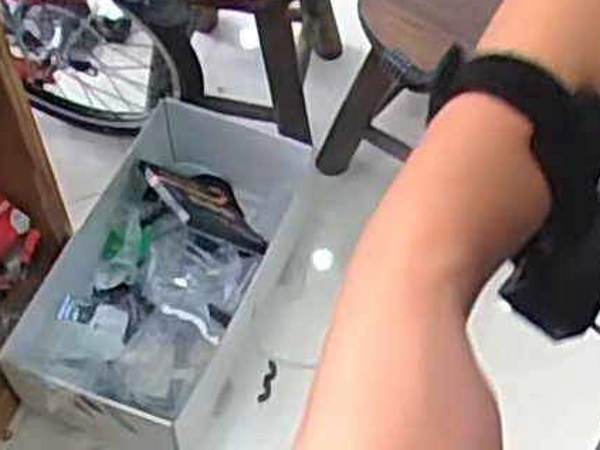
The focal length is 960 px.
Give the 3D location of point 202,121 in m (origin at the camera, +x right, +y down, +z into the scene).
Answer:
(-0.154, -0.162, 1.516)

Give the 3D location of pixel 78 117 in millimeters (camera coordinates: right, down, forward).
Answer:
(-382, -186, 1671)

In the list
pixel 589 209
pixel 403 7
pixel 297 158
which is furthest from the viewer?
pixel 297 158

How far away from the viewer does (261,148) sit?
151.8cm

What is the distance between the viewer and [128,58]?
149.6cm

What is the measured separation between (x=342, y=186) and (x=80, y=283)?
1.443 ft

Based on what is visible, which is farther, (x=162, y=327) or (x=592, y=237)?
(x=162, y=327)

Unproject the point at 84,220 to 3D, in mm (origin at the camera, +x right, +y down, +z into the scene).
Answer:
(-316, -6, 1417)

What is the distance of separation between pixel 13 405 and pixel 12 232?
0.266 meters

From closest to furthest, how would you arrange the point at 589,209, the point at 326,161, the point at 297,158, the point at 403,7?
the point at 589,209
the point at 403,7
the point at 297,158
the point at 326,161

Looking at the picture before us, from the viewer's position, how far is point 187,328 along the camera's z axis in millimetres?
1364

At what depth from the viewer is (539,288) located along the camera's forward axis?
0.358 metres

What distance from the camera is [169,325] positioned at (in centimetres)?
135.4

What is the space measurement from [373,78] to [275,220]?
0.288 metres

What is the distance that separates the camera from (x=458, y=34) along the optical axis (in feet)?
4.522

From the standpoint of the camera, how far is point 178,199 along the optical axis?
4.809 feet

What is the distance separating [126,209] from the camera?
1461mm

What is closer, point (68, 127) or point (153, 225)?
point (153, 225)

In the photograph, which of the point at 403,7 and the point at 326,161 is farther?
the point at 326,161

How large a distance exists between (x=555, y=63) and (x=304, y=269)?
1.263 m

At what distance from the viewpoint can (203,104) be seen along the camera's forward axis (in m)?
1.557

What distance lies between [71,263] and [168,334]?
0.649 ft

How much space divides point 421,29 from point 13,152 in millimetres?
585
